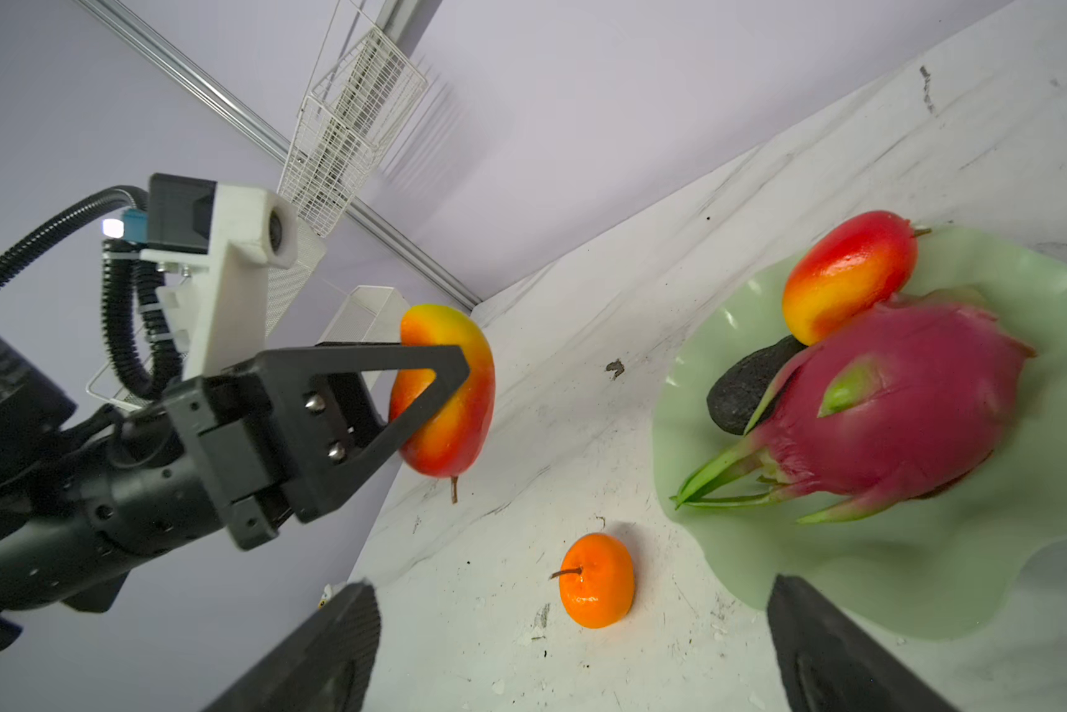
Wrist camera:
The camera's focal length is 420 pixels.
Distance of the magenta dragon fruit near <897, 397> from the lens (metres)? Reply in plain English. The z-distance from the camera to the magenta dragon fruit near <897, 397> is 0.194 metres.
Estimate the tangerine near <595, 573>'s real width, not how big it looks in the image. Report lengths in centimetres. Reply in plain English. The span of the tangerine near <595, 573> from edge to edge is 5.8 centimetres.
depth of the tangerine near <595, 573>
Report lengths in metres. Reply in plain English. The tangerine near <595, 573> lies at roughly 0.311 metres from the camera.
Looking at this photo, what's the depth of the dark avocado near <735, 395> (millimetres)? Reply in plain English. The depth of the dark avocado near <735, 395> is 285 millimetres.
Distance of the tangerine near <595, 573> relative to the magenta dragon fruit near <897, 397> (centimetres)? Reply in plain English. From the magenta dragon fruit near <897, 397> to the tangerine near <595, 573> it is 22.1 centimetres.
